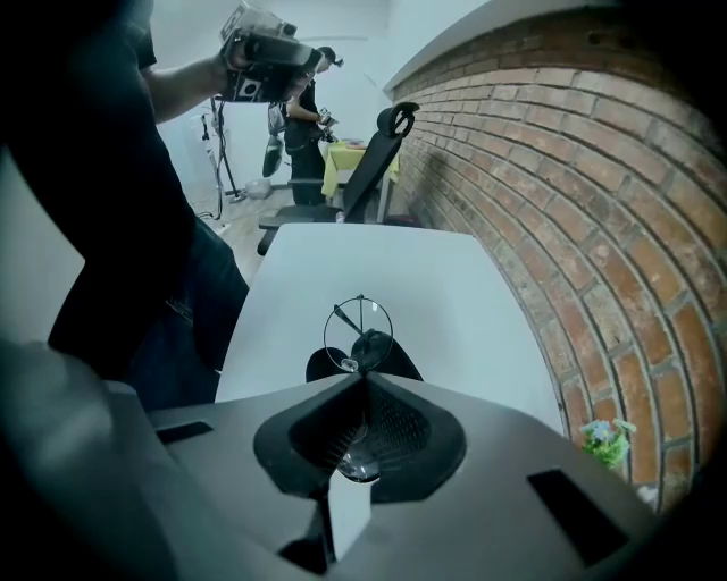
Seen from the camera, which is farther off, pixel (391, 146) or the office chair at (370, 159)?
office chair at (370, 159)
